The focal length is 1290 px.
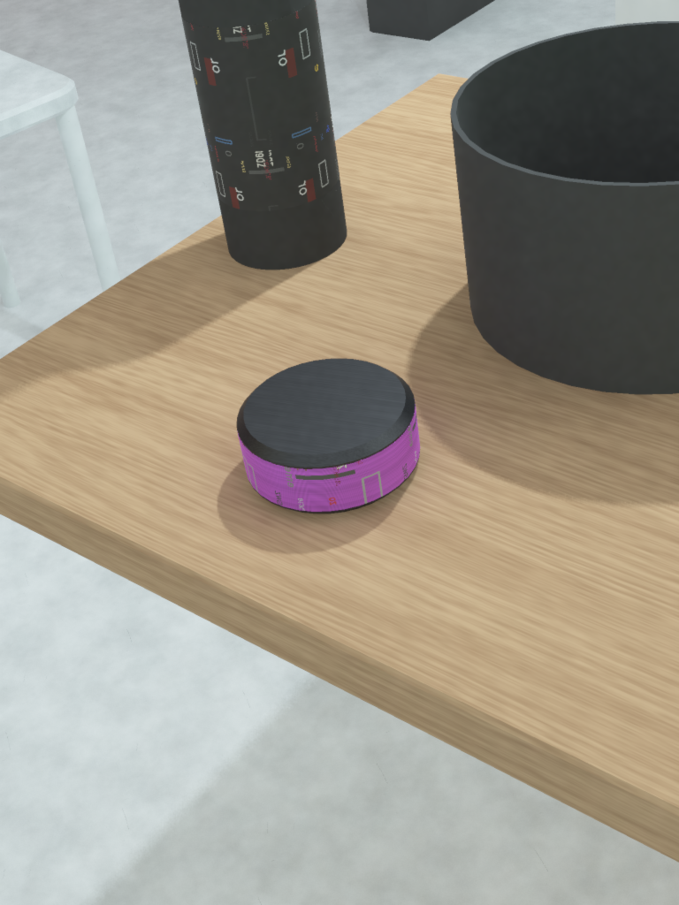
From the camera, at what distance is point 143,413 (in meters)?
0.679

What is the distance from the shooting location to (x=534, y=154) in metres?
0.747

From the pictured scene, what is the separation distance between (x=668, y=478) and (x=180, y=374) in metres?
0.271

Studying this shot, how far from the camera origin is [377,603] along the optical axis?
1.787 feet

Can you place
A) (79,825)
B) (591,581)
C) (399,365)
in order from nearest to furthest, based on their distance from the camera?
1. (591,581)
2. (399,365)
3. (79,825)

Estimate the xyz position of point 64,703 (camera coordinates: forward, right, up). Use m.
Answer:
(1.407, -0.301, -0.274)

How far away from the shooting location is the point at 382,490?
59.1 centimetres

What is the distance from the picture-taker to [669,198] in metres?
0.568

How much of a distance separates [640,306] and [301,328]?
0.667 ft

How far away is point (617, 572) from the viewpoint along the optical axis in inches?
21.31

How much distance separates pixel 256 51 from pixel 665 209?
0.837 ft

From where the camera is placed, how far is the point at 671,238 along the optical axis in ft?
1.904

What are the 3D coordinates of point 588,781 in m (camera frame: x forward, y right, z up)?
(0.469, 0.091, -0.120)

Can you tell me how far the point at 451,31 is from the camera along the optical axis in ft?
9.429

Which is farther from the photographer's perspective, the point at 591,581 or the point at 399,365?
the point at 399,365

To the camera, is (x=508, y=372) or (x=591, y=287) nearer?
(x=591, y=287)

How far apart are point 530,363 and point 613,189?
0.117 m
